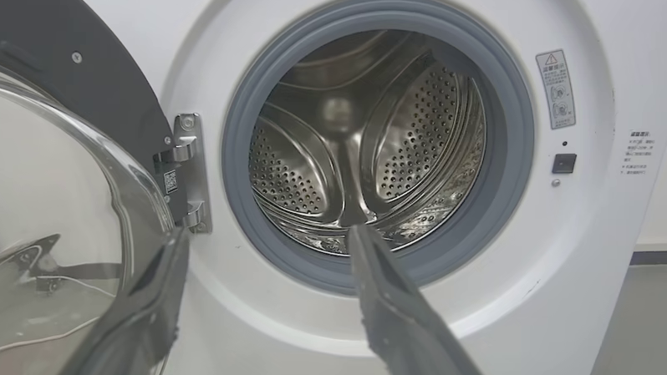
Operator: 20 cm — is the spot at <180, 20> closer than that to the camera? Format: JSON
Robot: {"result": false}
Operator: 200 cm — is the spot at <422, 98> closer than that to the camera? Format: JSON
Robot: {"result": true}
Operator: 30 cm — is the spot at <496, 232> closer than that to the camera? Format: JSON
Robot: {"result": false}
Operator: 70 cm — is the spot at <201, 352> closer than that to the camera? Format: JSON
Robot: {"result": true}
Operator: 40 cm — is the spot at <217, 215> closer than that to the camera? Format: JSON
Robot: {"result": false}
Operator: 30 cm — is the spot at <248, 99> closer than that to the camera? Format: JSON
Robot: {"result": false}
